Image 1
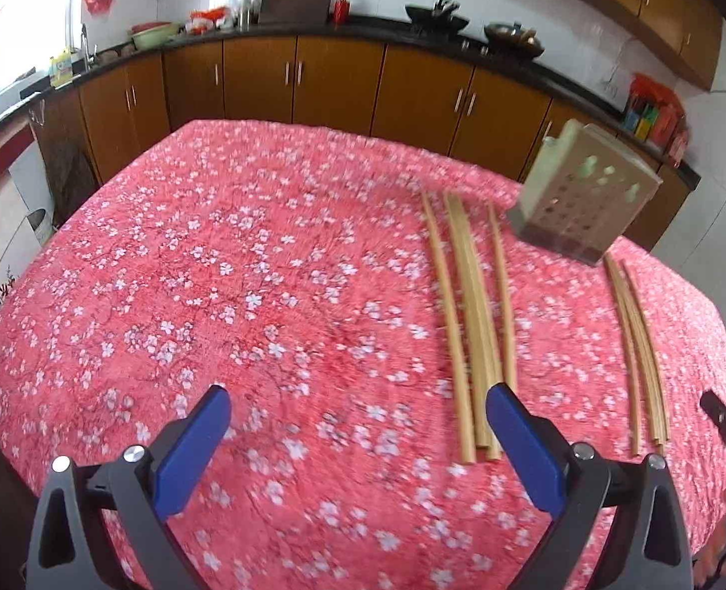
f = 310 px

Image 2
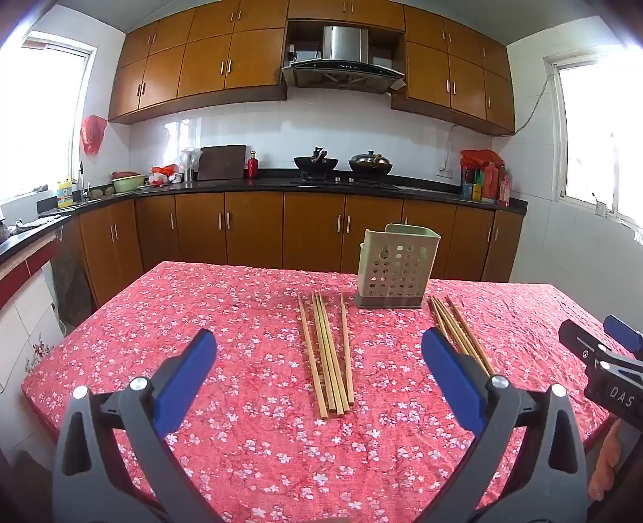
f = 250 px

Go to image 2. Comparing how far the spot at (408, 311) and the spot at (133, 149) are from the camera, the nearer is the spot at (408, 311).
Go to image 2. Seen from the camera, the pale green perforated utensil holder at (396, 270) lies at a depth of 39.9 cm.
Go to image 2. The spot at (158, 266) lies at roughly 51.9 cm from the camera.
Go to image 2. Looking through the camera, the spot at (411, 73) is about 129.4 cm away.
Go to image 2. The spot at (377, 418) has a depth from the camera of 21.2 cm.
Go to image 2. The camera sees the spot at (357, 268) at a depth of 159.6 cm.
